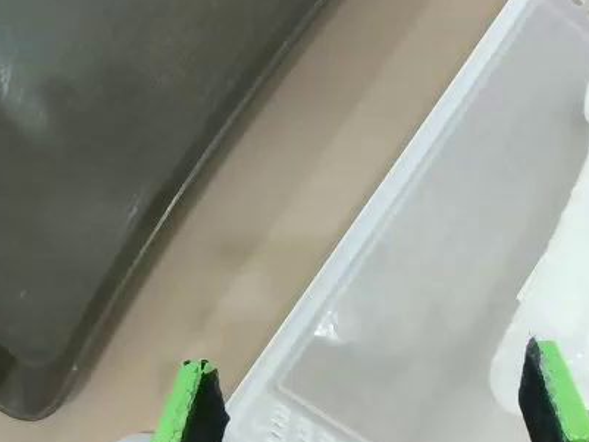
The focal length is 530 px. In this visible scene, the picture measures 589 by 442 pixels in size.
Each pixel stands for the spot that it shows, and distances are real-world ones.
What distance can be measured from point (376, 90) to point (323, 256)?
8.7cm

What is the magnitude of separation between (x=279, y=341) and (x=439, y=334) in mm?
103

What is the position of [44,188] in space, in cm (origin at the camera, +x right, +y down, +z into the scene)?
(-12.6, -1.7, 24.8)

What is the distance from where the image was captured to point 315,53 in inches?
10.29

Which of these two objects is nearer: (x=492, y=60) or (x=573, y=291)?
(x=573, y=291)

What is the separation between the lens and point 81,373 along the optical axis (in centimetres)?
24.1

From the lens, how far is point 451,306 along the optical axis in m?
0.245

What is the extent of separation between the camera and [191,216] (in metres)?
0.251

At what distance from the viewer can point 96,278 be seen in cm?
24.2

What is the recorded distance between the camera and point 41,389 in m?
0.223

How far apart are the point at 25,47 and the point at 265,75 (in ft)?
0.447

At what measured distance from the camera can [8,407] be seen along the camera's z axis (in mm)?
212

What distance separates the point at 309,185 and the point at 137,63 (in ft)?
0.354

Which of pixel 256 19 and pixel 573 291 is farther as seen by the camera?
pixel 256 19

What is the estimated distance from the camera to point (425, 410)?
239 millimetres

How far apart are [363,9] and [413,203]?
107 mm

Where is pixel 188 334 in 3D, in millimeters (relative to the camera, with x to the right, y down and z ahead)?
(-50, 52, 244)

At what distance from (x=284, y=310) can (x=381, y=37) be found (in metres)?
0.146

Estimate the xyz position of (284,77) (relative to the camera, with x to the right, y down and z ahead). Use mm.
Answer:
(-6, -72, 260)

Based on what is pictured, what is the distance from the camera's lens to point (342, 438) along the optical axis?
0.234 metres

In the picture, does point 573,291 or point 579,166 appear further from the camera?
point 579,166
